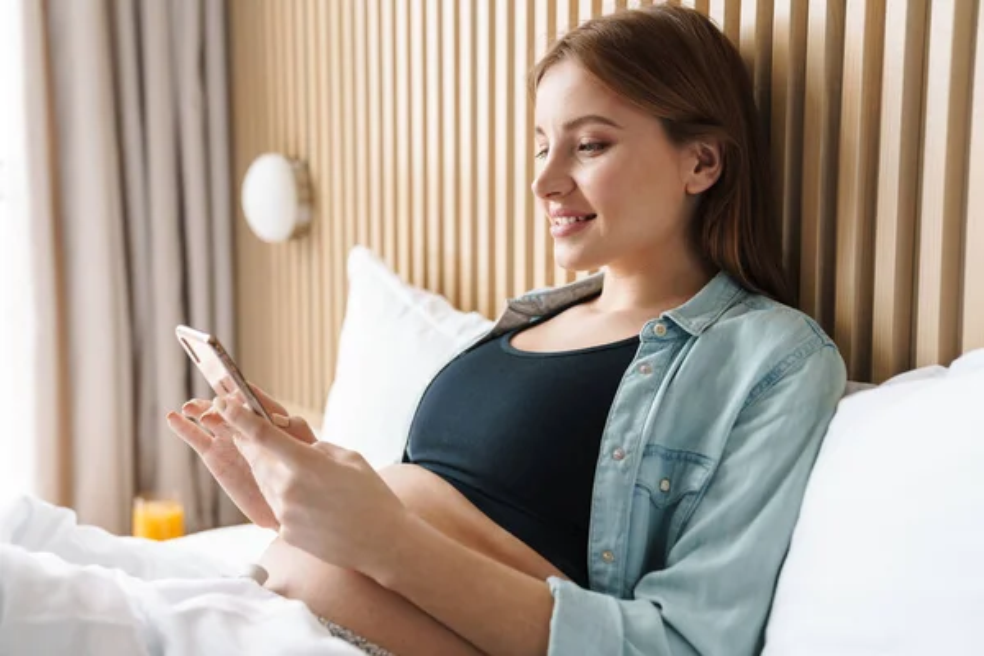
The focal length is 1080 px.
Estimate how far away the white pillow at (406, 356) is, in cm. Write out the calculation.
Edges: (420, 288), (330, 442)
Physical span ≈ 28.9 cm
Apparent span = √((420 - 330)² + (442 - 288)²) = 178 px
Distance = focal length · physical span / apparent span = 1080 · 28.9 / 178 = 175.3 cm
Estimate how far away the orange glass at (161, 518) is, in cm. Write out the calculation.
Edges: (132, 519), (184, 519)
Physical span ≈ 12.0 cm
Apparent span = 184 - 132 = 52 px
Distance = focal length · physical span / apparent span = 1080 · 12.0 / 52 = 249.2 cm
